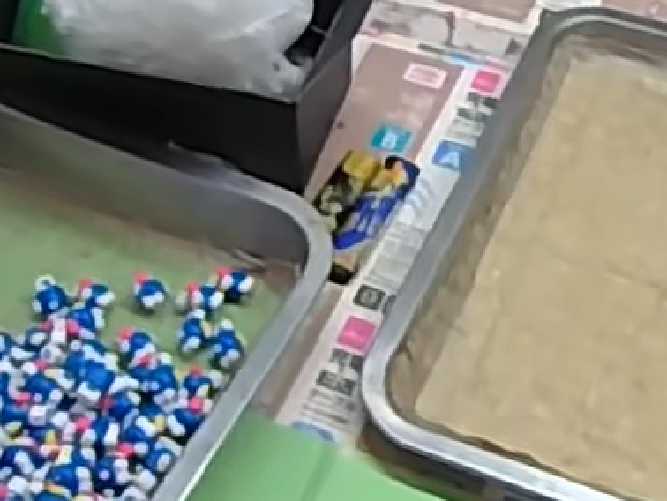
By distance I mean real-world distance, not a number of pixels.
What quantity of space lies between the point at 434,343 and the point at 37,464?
0.182 meters

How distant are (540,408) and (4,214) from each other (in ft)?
0.980

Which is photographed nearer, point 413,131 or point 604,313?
point 604,313

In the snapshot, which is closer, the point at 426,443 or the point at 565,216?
the point at 426,443

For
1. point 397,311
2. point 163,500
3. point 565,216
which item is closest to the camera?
point 163,500

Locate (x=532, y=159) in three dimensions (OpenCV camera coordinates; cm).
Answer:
(10.6, -4.9, 61.2)

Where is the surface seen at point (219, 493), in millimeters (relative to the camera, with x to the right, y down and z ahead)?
(-47, 100, 489)

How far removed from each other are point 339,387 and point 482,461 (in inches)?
3.15

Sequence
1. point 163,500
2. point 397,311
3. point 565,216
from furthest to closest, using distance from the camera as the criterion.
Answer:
point 565,216
point 397,311
point 163,500

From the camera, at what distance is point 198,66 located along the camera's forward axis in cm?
55.1

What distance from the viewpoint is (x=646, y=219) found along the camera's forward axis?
22.81 inches

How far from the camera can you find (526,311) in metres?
0.548

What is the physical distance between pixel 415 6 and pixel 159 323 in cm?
28.0

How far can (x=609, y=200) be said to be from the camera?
1.936 ft

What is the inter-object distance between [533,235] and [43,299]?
0.792 feet

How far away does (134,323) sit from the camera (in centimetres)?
54.6

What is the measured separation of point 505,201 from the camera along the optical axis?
1.936 feet

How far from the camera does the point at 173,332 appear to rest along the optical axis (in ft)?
1.770

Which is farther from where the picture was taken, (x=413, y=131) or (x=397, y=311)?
(x=413, y=131)

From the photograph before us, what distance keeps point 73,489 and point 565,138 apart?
1.041 ft

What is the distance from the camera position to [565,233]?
1.894 feet

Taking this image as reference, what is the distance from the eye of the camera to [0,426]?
0.489 meters

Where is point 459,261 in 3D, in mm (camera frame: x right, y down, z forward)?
(62, 5, 564)
